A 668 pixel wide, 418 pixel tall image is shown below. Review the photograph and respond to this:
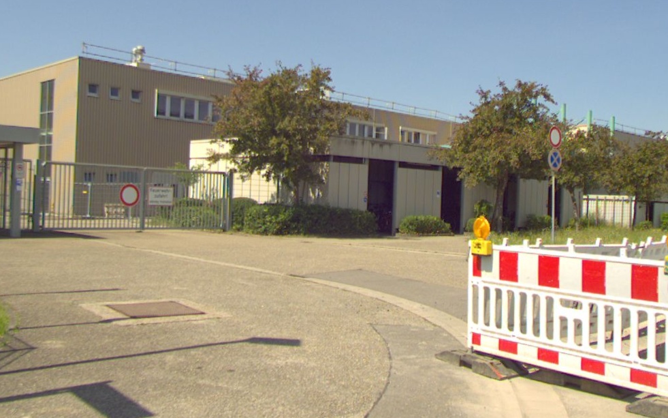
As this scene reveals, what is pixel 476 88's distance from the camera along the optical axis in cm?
2476

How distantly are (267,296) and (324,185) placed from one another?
1622 centimetres

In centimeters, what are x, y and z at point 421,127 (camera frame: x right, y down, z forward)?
(784, -704, 6039)

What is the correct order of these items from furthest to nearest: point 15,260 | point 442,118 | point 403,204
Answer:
1. point 442,118
2. point 403,204
3. point 15,260

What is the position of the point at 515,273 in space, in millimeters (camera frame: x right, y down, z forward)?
(1592, 544, 5952)

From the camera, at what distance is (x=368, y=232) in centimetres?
2538

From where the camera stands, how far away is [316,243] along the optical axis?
1897cm

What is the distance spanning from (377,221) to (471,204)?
4.88 meters

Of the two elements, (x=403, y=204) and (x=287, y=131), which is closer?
(x=287, y=131)

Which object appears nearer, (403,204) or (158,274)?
(158,274)

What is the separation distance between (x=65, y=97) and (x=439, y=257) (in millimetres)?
30946

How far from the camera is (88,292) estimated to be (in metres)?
8.64

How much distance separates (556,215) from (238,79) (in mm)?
20159

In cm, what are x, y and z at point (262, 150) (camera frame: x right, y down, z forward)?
(-247, -194, 2316)

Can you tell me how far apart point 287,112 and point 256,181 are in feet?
20.8

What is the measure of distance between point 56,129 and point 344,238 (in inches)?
1023

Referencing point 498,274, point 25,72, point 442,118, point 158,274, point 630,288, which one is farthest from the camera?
point 442,118

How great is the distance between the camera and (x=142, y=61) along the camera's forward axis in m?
43.3

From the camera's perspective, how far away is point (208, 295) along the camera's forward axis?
349 inches

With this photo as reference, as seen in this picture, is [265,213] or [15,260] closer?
[15,260]

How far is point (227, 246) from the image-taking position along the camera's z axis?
17048 mm

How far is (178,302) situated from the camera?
8.16 meters

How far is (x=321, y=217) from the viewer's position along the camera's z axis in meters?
24.0
